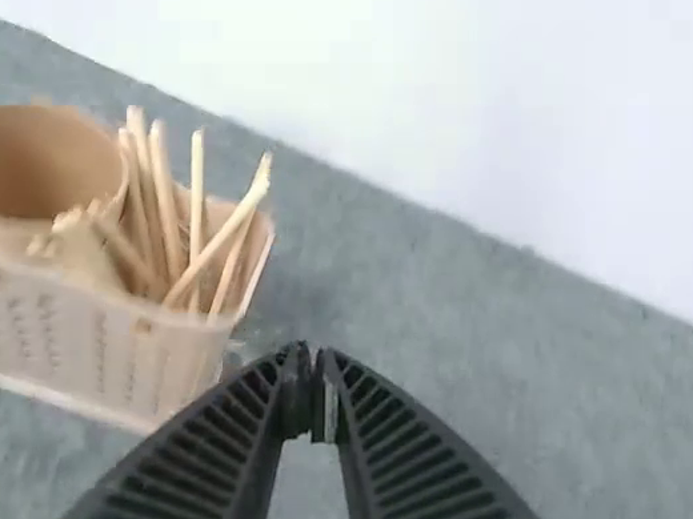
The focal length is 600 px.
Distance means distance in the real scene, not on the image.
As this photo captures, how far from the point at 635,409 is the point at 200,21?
47.5 cm

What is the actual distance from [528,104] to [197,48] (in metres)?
0.28

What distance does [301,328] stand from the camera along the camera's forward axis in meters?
0.45

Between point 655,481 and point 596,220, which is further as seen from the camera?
point 596,220

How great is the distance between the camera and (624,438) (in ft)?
1.52

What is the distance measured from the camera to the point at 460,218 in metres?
0.56

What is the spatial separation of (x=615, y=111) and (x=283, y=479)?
0.36 metres

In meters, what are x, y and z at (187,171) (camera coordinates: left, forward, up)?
(0.133, 0.508, 0.074)

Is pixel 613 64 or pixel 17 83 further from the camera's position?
pixel 17 83

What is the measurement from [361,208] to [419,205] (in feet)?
0.19

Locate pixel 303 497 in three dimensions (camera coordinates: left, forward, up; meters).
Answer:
(0.027, 0.378, -0.148)

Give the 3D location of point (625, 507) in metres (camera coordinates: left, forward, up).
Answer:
(-0.201, 0.431, -0.179)

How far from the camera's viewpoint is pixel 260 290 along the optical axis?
1.492ft

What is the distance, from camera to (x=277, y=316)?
17.55 inches

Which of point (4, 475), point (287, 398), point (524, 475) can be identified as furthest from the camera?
point (524, 475)

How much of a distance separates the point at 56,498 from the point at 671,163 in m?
0.49

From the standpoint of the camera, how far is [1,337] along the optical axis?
13.05 inches

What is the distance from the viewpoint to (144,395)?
0.35 meters

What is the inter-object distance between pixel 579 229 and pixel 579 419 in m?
0.18

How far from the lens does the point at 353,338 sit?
45.1 centimetres

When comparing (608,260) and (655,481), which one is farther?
(608,260)

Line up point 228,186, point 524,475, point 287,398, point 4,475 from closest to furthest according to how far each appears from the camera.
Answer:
point 287,398
point 4,475
point 524,475
point 228,186

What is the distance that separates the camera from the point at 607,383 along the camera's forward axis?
19.27 inches
